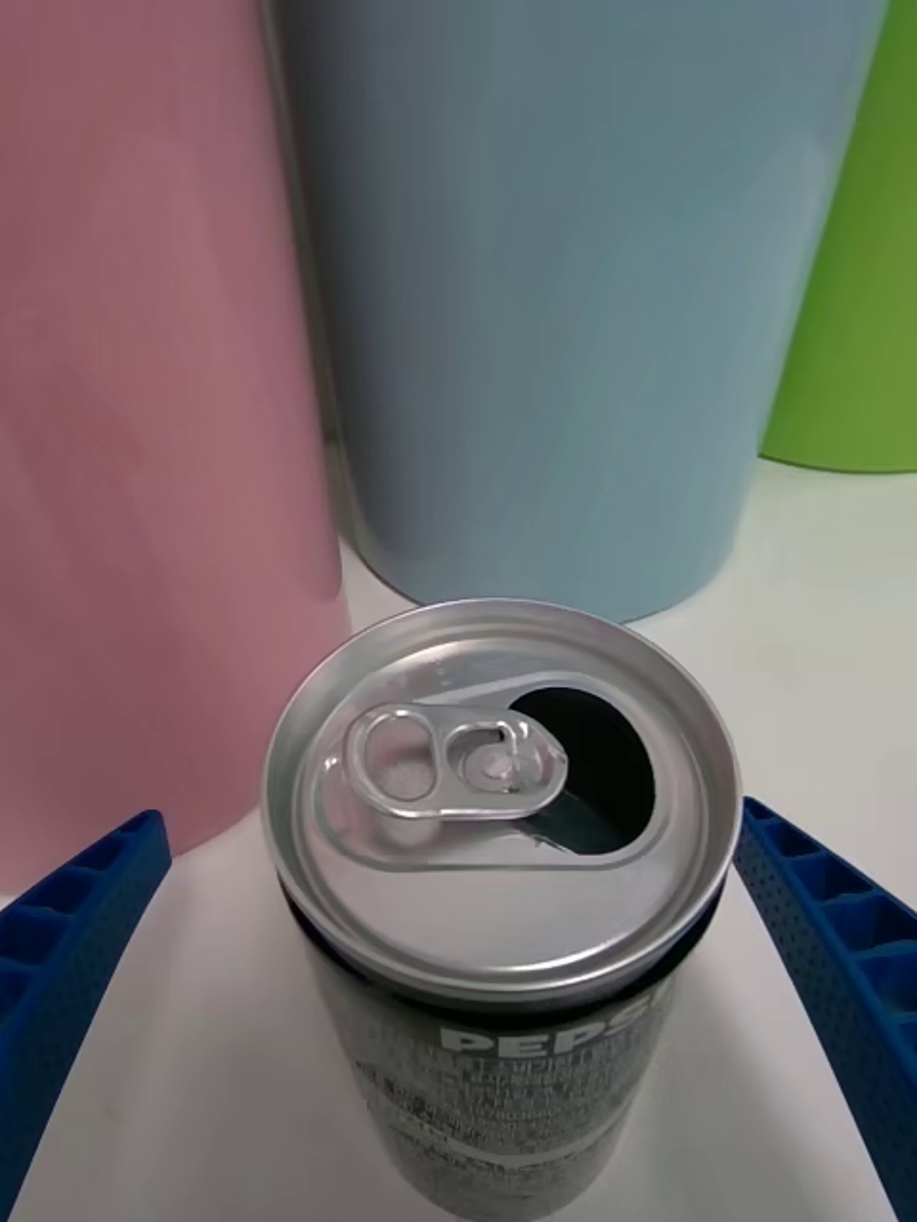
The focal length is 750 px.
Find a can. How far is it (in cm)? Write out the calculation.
Location: (497, 875)
Edge pixels: (264, 805), (672, 978)
Apparent span = √((672 - 264)² + (978 - 805)²) = 443 px
True span ≈ 4.5 cm
Distance from the camera = focal length × true span / apparent span = 750 × 4.5 / 443 = 7.6 cm
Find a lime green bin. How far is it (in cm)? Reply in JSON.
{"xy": [851, 367], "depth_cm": 28.9}
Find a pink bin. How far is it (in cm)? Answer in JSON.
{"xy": [167, 541], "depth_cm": 14.4}
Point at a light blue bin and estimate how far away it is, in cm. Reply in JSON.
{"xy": [572, 302], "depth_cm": 17.6}
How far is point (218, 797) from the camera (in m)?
0.189
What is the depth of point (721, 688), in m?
0.229
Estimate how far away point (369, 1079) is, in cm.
10.3
